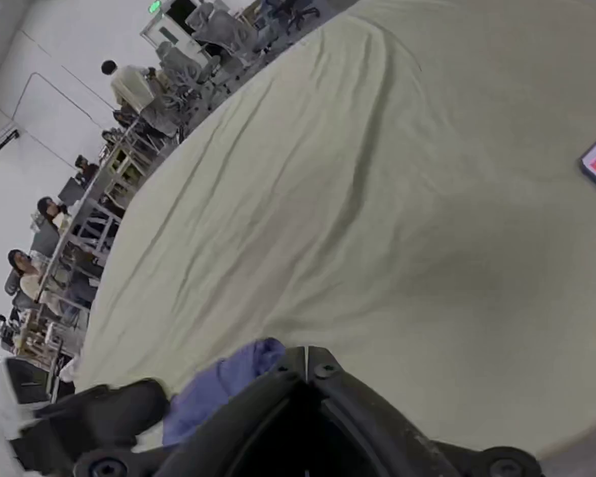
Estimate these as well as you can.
Query: Estimate depth: the surface at (316, 61). Report lengths in inches. Return JSON.
Result: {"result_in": 31.2}
Query: I need the actual distance from the surface at (151, 238) to the surface at (380, 276), not the on-screen one. Report lengths in inches. Return JSON.
Result: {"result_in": 32.5}
Query: Looking at this photo, is the surface at (380, 276) or the surface at (322, 36) farther from where the picture was taken? Return JSON.
Result: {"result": "surface at (322, 36)"}
Query: How far away from the viewer does the surface at (232, 152) sit? Report lengths in inches. Return JSON.
Result: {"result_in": 31.3}
Query: So how far away from us is the surface at (103, 57) in this picture? Report lengths in inches. Return JSON.
Result: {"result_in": 199.6}
